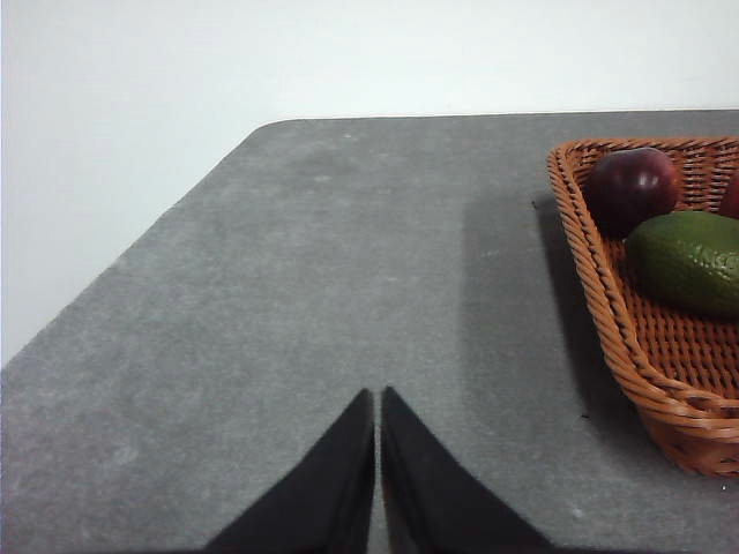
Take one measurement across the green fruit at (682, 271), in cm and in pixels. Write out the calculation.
Physical size ≈ 5.5 cm
Edges: (682, 211), (682, 306)
Size in pixels = 306 - 211 = 95 px
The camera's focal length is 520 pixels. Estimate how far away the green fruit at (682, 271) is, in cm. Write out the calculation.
Depth = focal length * physical size / size in pixels = 520 * 5.5 / 95 = 30.1 cm
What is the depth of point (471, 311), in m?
0.34
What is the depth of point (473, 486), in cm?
8.1
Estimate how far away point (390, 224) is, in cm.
44.8
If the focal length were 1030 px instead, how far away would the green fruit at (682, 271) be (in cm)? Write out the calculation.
Depth = focal length * physical size / size in pixels = 1030 * 5.5 / 95 = 59.6 cm
